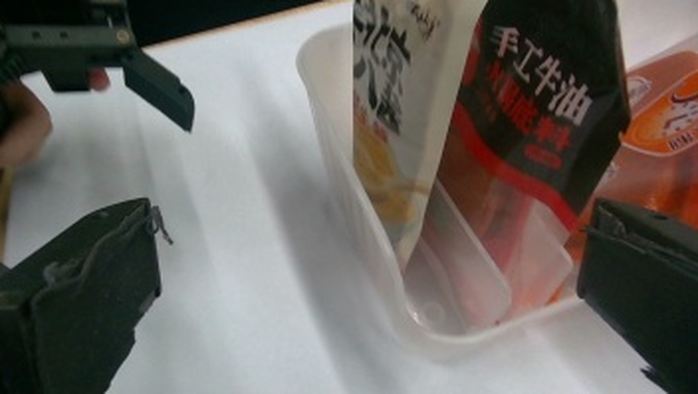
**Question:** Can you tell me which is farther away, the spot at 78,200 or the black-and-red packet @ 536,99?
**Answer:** The spot at 78,200.

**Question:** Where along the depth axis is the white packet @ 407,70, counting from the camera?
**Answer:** 0.125 meters.

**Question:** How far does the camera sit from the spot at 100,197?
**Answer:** 0.261 meters.

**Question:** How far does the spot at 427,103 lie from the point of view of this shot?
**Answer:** 0.126 meters.

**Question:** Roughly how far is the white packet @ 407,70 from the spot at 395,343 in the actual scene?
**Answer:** 0.134 meters.

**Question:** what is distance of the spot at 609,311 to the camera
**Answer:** 0.082 meters.

